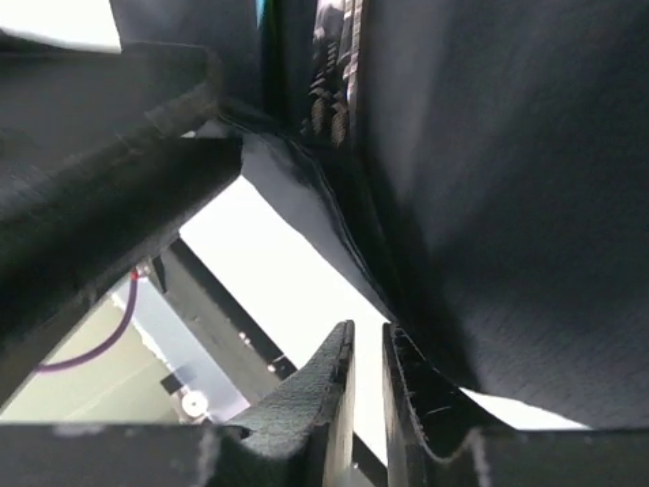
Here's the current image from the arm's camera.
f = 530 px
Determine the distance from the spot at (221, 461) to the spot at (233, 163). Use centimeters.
9.5cm
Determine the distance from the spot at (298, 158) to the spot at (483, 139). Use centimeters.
6.3cm
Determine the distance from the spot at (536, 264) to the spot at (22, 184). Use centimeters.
9.4cm
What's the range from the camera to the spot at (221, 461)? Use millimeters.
39mm
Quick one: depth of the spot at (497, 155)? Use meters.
0.098m
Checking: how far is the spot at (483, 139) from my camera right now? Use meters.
0.098m
